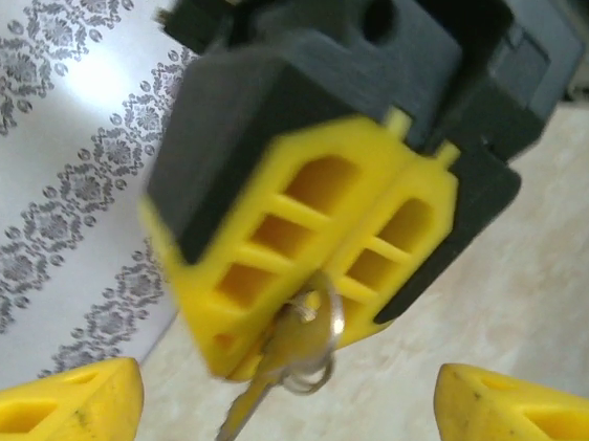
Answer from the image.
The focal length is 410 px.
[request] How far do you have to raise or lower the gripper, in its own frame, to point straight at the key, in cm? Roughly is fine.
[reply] up: 2 centimeters
